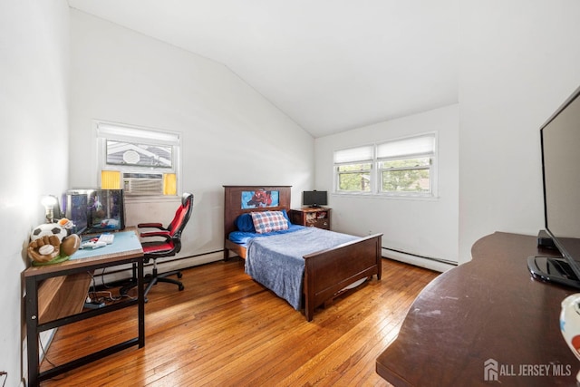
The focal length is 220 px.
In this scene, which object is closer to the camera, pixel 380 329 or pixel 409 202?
pixel 380 329

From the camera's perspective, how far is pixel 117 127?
2.97m

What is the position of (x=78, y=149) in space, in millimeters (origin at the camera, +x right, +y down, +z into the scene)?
(-2582, -542, 2725)

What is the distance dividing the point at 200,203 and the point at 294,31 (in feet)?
9.11

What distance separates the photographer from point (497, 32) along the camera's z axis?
1518mm

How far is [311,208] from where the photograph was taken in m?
4.71

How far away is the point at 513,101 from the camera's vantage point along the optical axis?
1.47 meters

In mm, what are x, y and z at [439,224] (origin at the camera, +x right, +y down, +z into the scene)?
(2252, 463, 3354)

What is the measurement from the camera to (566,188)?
0.86 m

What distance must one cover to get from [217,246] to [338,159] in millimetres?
3005

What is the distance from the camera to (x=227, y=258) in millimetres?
3830

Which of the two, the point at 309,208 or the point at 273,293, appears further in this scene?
the point at 309,208

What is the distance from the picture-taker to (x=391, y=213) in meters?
3.94

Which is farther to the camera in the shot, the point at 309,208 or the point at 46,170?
the point at 309,208

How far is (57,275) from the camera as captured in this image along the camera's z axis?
145 cm

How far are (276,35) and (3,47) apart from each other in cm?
252

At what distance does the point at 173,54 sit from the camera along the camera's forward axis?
3322mm

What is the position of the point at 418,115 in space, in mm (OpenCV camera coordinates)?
(2051, -1247, 3572)

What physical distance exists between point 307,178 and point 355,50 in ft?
9.31

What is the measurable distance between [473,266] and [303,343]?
1.46 meters

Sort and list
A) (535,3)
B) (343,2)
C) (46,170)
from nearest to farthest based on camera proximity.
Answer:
1. (535,3)
2. (46,170)
3. (343,2)

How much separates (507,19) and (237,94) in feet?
11.4

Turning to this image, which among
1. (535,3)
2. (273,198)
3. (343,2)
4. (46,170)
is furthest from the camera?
(273,198)
